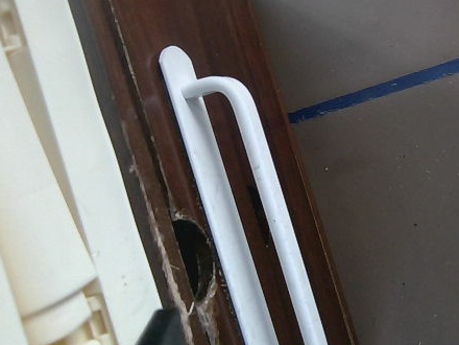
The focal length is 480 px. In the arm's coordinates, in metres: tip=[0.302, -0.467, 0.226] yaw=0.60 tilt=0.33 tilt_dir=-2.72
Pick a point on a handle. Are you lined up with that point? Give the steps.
Handle: at (187, 91)
Going straight down, the gripper lands at: (401, 201)
Offset right in the picture ≈ -0.085 m
Offset up in the picture ≈ 0.080 m
Picture right, in the arm's axes = (cos(yaw), sin(yaw)) = (cos(0.60), sin(0.60)) = (0.825, 0.565)
Picture up, in the arm's axes = (-sin(yaw), cos(yaw)) = (-0.565, 0.825)
Move = offset right × picture right + offset up × picture up = -0.085 × (0.825, 0.565) + 0.080 × (-0.565, 0.825) = (-0.115, 0.018) m
Goal = tip + move = (0.302, -0.467) + (-0.115, 0.018) = (0.187, -0.449) m
Distance to move = √((-0.115)² + 0.018²) = 0.116 m
Lined up (within 0.02 m)? 0.116 ≥ 0.02, so no
